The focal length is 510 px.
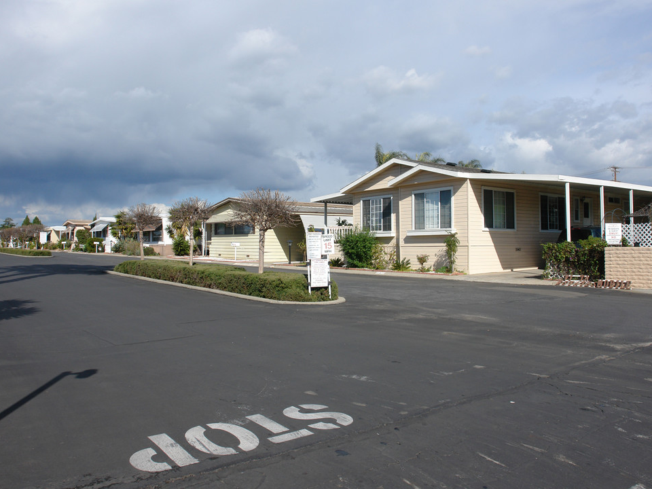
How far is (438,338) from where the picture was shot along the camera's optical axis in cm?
863

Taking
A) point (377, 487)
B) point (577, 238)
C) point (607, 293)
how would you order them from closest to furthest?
point (377, 487)
point (607, 293)
point (577, 238)

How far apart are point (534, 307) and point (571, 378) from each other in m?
6.23

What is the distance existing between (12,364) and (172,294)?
8573 millimetres

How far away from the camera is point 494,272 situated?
21557mm

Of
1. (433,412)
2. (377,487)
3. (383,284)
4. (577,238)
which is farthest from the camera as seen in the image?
(577,238)

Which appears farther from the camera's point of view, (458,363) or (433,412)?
(458,363)

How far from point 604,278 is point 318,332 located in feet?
40.7

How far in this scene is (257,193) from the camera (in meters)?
17.4

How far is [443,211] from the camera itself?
22.1m

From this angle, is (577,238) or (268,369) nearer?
(268,369)

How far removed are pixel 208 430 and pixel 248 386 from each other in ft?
4.43

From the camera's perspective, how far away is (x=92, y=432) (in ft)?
15.2

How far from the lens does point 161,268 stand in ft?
66.1

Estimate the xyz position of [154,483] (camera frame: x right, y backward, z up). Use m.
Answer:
(-1.23, -3.70, -1.72)

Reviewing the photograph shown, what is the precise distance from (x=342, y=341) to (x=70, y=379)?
400 centimetres

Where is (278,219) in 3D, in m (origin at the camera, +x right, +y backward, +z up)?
(-1.60, -17.41, 0.84)

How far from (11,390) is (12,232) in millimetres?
80955

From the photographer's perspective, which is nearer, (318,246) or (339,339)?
(339,339)

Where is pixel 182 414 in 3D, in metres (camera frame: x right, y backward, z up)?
(-1.41, -5.06, -1.67)

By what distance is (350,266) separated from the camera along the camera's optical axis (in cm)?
2585

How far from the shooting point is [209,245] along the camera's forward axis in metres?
41.1

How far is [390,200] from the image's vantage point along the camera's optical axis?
24.9 m
